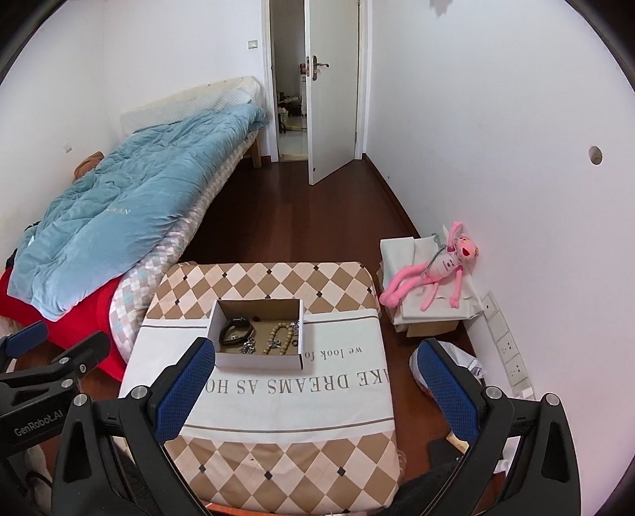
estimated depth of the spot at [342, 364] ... 45 centimetres
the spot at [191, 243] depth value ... 142 centimetres
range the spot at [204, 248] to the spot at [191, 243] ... 13 centimetres
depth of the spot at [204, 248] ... 139 centimetres
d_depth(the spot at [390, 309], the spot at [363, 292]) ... 29 centimetres
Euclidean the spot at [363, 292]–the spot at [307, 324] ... 16 centimetres
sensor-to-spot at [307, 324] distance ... 51 centimetres
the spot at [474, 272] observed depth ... 81 centimetres
